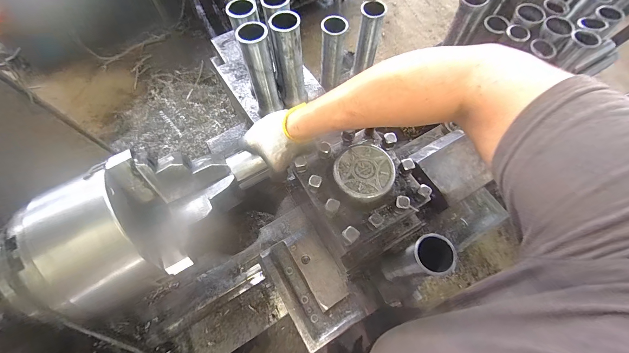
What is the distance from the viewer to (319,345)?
46.5 centimetres

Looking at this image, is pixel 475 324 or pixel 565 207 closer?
pixel 565 207

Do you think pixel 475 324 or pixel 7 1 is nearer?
pixel 475 324

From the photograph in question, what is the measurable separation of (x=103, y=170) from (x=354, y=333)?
1188 mm

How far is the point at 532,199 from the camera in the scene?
197 mm

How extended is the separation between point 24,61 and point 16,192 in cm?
210.5

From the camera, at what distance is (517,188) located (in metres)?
0.21

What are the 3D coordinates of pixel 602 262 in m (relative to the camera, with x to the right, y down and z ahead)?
(0.169, 0.051, 0.157)

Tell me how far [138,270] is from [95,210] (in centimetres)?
9.4

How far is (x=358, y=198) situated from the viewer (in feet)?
1.14

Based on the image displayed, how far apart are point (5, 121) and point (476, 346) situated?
82.7 cm

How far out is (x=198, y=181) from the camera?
1.342 feet

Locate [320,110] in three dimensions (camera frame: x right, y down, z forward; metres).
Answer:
(0.007, -0.081, 0.325)

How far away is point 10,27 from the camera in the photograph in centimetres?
161.7

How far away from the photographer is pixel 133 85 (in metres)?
1.83

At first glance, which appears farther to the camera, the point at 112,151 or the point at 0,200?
the point at 112,151

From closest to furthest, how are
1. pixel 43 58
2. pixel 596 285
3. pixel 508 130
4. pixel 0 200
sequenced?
1. pixel 596 285
2. pixel 508 130
3. pixel 0 200
4. pixel 43 58

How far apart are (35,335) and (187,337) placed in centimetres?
26.1

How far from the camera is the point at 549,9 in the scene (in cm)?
57.2

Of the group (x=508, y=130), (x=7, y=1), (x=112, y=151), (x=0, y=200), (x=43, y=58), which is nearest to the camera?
(x=508, y=130)

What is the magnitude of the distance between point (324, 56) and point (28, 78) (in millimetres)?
2329

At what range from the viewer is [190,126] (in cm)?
104.9

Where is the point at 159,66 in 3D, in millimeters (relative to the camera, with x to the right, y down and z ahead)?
(-1094, -772, 1873)
